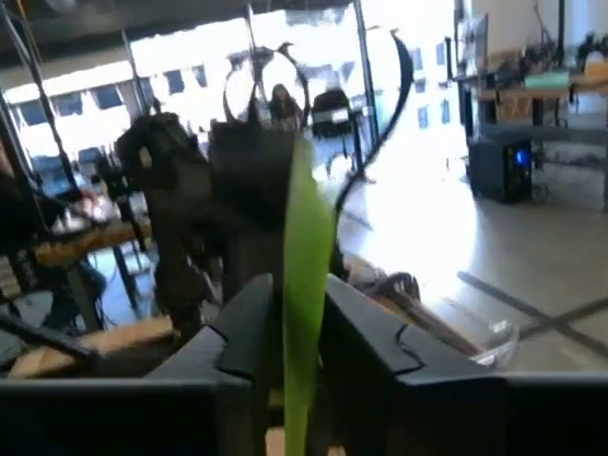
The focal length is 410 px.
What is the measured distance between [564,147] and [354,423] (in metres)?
4.083

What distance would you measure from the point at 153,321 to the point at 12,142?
1.262 m

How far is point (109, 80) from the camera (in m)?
4.064

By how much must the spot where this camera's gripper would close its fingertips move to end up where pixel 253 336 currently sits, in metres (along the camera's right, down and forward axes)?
(-0.008, 0.001, -0.039)

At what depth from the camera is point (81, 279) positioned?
63.26 inches

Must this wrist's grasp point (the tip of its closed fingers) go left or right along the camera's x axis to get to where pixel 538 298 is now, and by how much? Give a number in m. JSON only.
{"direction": "right", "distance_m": 1.212}

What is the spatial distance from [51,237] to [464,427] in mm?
1877

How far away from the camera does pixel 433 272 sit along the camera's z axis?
8.811 feet

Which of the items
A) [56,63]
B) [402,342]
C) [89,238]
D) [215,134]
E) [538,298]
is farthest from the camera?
[56,63]

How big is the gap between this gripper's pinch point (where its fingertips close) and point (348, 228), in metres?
3.547

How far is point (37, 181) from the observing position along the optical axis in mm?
1623

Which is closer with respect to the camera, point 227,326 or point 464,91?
point 227,326

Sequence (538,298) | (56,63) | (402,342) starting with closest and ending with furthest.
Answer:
(402,342) < (538,298) < (56,63)

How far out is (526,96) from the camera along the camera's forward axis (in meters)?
3.324

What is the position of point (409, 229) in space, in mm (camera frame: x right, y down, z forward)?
(830, 14, 3382)

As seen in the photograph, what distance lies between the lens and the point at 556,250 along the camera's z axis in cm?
270.6

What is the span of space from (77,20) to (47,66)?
553 mm

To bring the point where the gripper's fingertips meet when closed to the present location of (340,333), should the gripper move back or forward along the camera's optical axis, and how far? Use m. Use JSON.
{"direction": "back", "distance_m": 0.023}

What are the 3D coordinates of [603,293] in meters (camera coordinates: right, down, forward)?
(1.494, 0.328, 2.216)

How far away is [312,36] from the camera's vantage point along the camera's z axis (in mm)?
4283

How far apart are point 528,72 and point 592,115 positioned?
0.648 metres

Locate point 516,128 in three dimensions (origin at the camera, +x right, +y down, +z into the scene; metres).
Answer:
(1.780, -0.842, 3.654)

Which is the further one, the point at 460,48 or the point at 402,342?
the point at 460,48

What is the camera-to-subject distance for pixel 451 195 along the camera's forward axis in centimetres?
398.4

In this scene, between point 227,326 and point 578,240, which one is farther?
point 578,240

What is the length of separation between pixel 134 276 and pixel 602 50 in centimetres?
393.1

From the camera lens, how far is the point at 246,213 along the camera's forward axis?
0.238 meters
